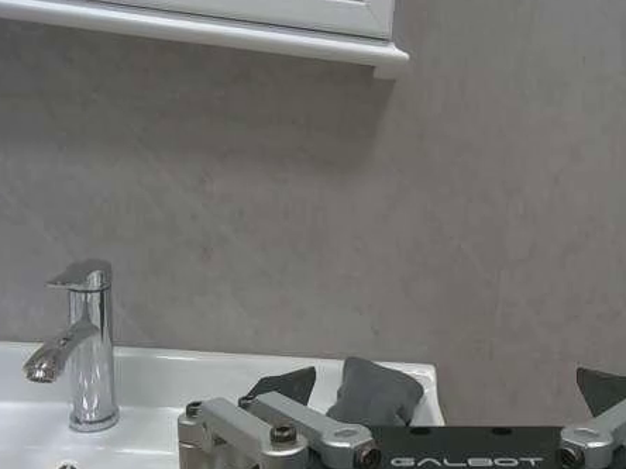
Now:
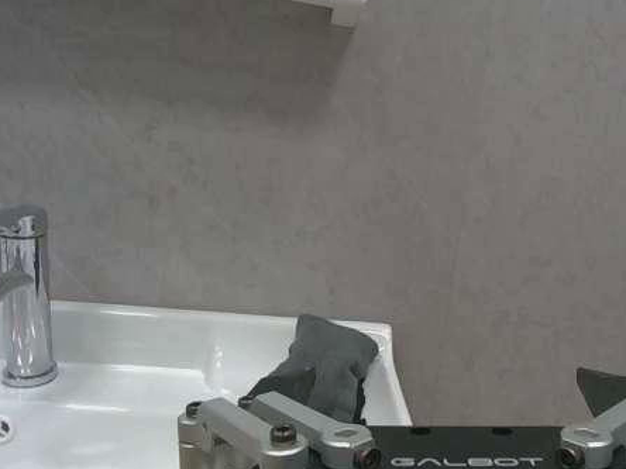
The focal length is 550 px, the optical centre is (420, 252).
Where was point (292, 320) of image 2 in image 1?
[339, 363]
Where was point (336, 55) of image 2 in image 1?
[378, 107]
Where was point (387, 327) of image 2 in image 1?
[431, 368]
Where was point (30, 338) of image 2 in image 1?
[95, 383]
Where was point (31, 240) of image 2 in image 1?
[98, 293]
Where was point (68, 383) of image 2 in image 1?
[129, 428]
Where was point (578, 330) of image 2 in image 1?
[622, 367]
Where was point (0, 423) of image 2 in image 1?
[69, 467]
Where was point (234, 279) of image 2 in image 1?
[283, 323]
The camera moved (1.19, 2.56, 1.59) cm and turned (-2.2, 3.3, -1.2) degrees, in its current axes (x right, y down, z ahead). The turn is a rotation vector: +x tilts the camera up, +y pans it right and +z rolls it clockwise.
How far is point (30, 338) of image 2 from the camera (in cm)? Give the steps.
Match in image 1: (95, 383)
Lens distortion: too large to triangulate
Estimated depth ≈ 54.9 cm
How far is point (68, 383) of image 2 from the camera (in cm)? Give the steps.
Match in image 1: (129, 428)
Lens distortion: small
Corrected for the turn = (129, 428) rotated by (2.2, -3.3, 1.2) degrees = (87, 404)
Parallax in y = 404 − 383 = 21 px
Pixels from centre = 404 − 252 = 152 px
Depth = (focal length × move down − pixels from centre × move ahead) / parallax = (550 × 2.56 − 152 × 1.59) / 21 = (1408 − 241.68) / 21 = 1166.32 / 21 = 55.5 cm
